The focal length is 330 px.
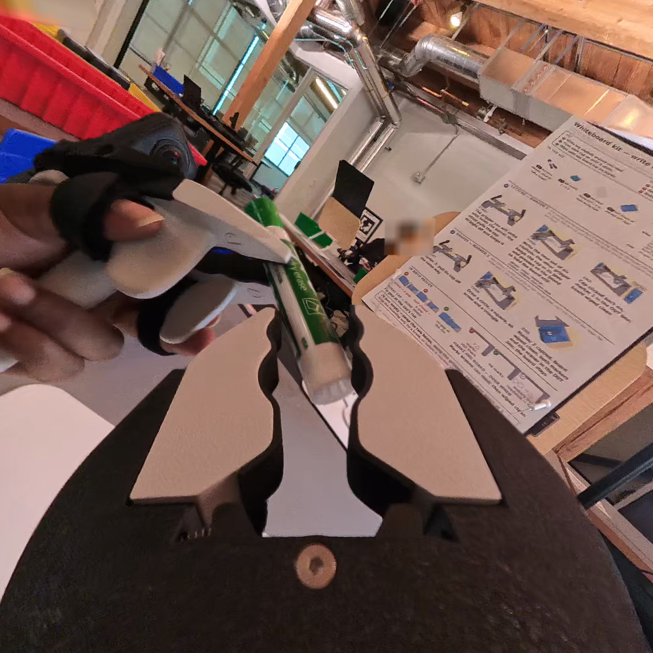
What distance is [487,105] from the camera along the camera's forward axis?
360.0 centimetres

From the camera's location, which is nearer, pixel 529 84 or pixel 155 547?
pixel 155 547

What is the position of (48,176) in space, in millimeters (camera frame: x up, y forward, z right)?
(71, 157, -133)

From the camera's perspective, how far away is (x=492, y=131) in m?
4.201

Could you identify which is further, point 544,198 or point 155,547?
point 544,198

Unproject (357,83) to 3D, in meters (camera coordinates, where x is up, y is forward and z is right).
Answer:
(3.483, 4.881, 0.440)

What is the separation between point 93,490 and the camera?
0.202 feet

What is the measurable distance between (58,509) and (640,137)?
144.87 inches

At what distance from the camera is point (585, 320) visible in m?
0.439

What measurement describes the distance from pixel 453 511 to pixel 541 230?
54.6 centimetres

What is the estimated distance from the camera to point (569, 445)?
2.242 metres

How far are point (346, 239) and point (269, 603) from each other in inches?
90.79

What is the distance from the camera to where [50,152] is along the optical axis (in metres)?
0.156

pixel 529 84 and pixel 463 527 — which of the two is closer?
pixel 463 527

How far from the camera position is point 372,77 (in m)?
4.238

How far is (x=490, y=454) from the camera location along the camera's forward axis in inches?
2.79
